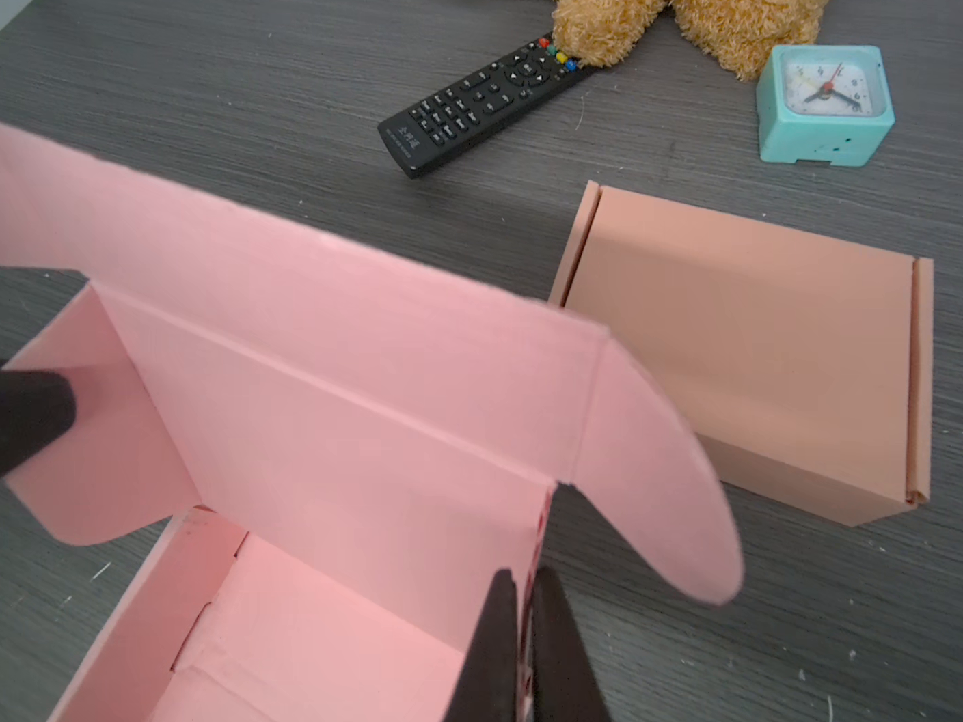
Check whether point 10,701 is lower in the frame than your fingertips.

yes

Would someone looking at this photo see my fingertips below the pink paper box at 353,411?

yes

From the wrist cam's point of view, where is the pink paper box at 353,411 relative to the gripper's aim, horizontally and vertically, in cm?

4.0 centimetres left and 2.3 centimetres up

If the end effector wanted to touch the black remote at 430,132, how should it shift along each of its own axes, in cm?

5.7 centimetres left, 6.1 centimetres up and 24.5 centimetres forward

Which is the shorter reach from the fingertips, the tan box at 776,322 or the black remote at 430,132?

the tan box

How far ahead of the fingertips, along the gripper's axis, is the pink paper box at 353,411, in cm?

approximately 2.7 centimetres

